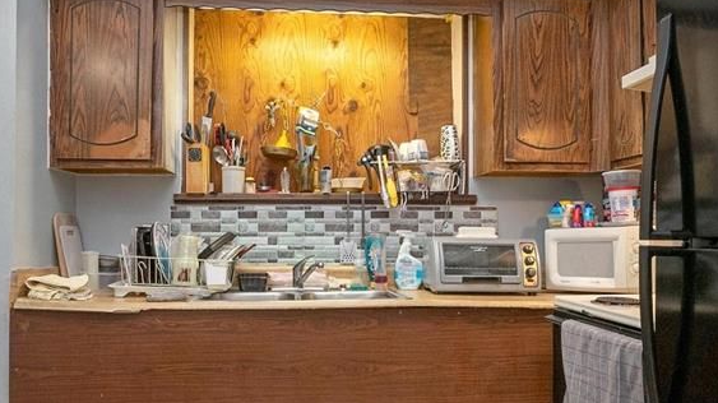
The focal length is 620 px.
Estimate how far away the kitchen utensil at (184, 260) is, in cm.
233.2
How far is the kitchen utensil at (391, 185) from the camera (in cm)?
276.9
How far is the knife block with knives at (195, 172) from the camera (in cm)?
275.0
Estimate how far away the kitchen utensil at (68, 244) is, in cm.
249.8
